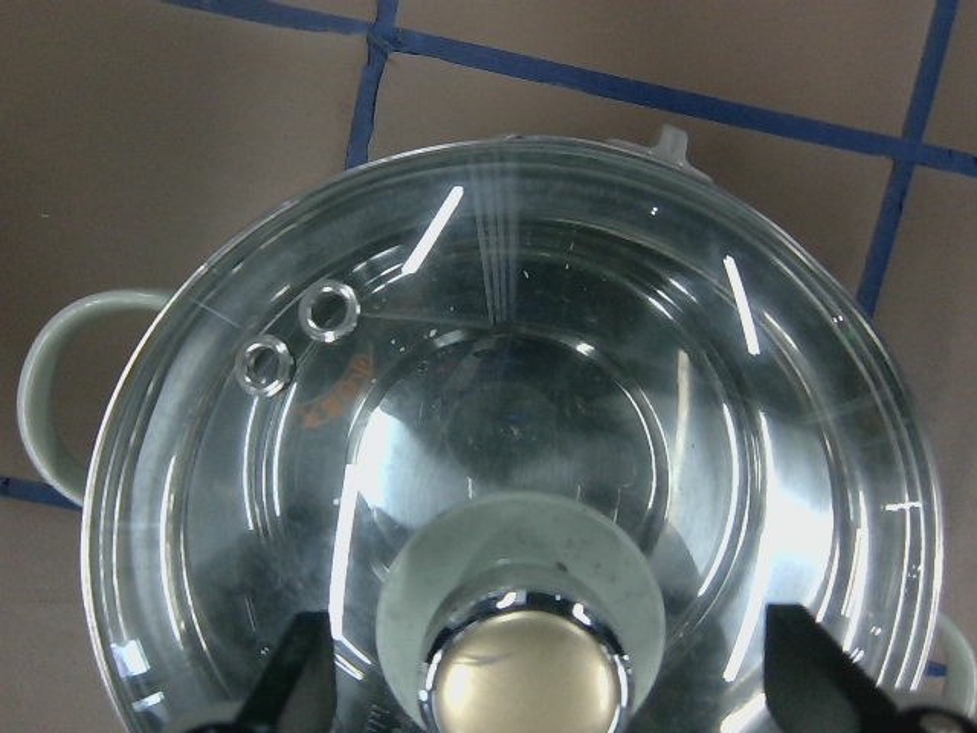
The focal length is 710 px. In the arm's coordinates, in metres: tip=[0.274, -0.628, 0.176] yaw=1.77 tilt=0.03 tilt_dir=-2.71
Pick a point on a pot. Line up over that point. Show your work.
Pot: pixel (510, 393)
Going straight down, the gripper lands at: (545, 627)
Gap right in the picture ≈ -0.006 m
Gap up in the picture ≈ 0.044 m
Picture right, in the arm's axes = (cos(yaw), sin(yaw)) = (cos(1.77), sin(1.77)) = (-0.198, 0.980)
Picture up, in the arm's axes = (-sin(yaw), cos(yaw)) = (-0.980, -0.198)
Move = gap right × picture right + gap up × picture up = -0.006 × (-0.198, 0.980) + 0.044 × (-0.980, -0.198) = (-0.042, -0.015) m
New position = tip + move = (0.274, -0.628) + (-0.042, -0.015) = (0.232, -0.643) m
Length of the move = √((-0.042)² + (-0.015)²) = 0.045 m
Lined up before moving (within 0.02 m)? 0.045 ≥ 0.02, so no
